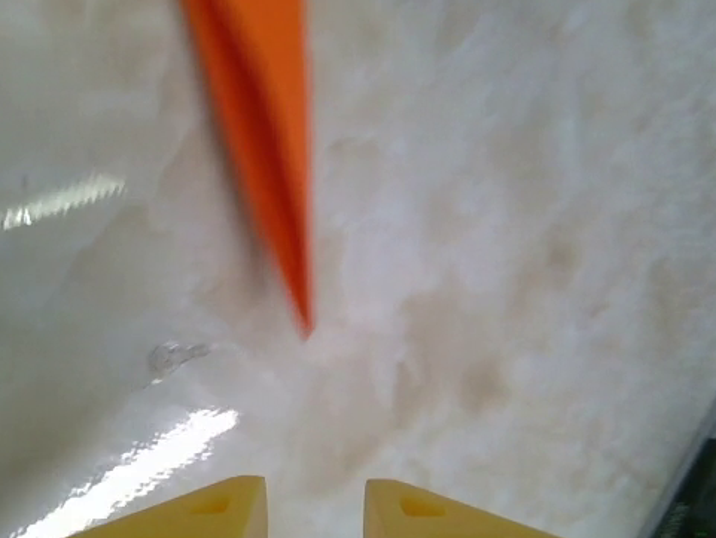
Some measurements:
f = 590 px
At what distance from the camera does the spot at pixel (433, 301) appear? 18.0 centimeters.
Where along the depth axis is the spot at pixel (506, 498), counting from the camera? 21.6 centimeters.
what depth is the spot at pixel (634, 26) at 28.8 centimeters.
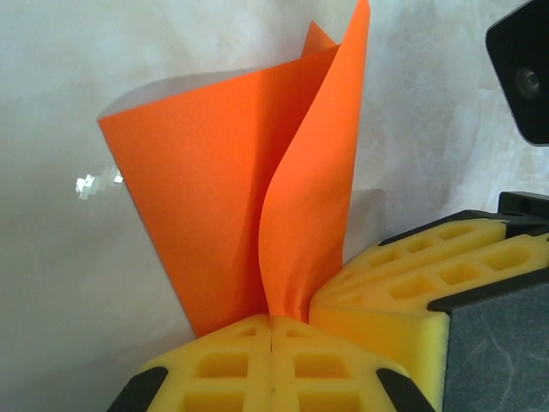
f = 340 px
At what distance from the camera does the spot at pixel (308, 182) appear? 8.9 centimeters.
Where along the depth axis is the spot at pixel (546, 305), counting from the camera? 6.5 centimeters.
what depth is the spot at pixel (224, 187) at 8.0 centimeters.
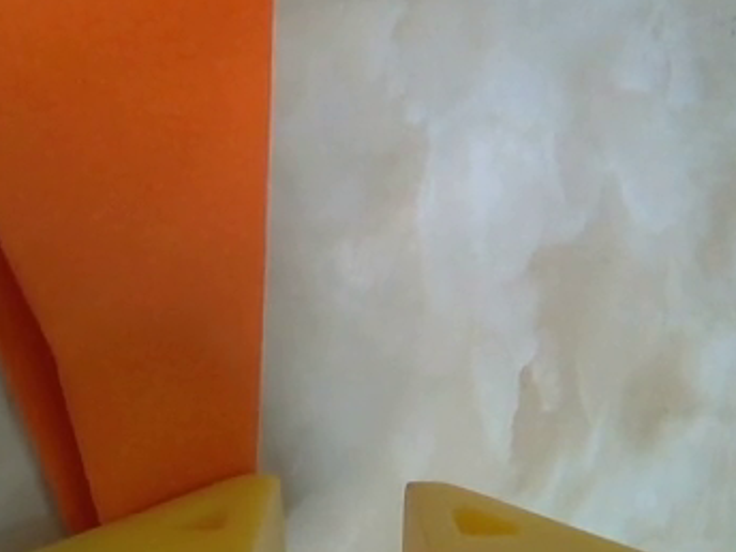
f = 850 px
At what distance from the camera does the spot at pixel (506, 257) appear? 12.7 centimeters.
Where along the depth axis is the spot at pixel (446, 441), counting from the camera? 12.3 centimeters.
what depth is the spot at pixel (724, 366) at 18.7 centimeters.
